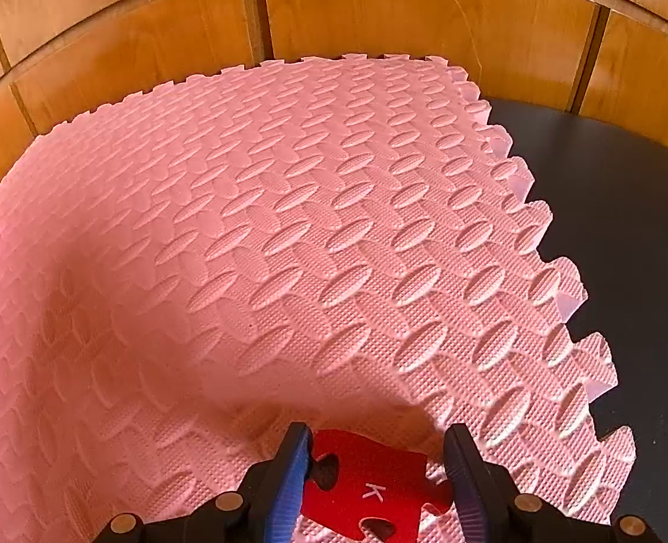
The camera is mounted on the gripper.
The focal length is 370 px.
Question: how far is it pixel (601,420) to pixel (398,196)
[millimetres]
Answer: Roughly 158 mm

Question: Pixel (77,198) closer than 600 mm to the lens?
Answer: Yes

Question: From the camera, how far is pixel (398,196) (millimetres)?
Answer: Roughly 198 mm

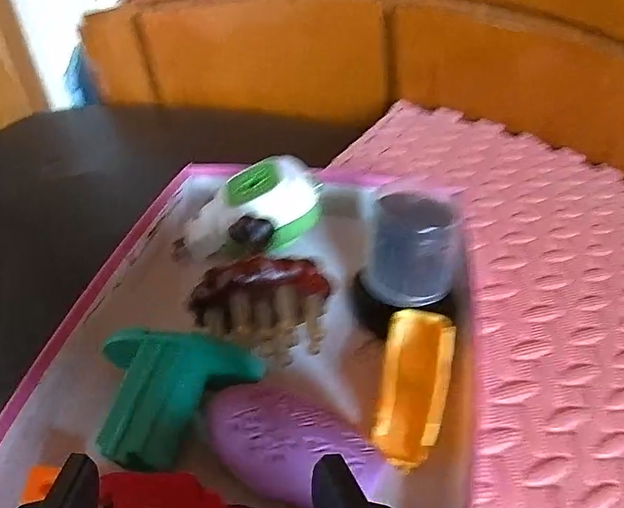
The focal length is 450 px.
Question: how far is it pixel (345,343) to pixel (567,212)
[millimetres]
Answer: Roughly 231 mm

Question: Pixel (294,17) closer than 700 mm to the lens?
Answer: Yes

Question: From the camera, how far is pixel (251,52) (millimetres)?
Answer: Roughly 547 mm

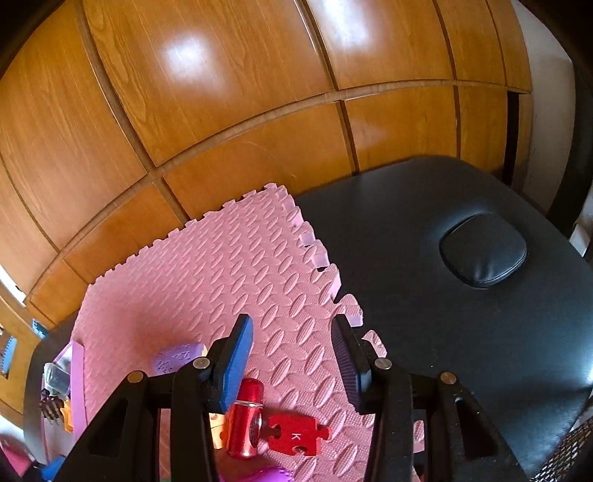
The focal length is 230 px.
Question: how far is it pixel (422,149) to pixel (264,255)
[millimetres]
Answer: Roughly 492 mm

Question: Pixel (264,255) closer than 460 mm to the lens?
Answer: Yes

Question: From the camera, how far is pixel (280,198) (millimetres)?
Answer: Roughly 394 mm

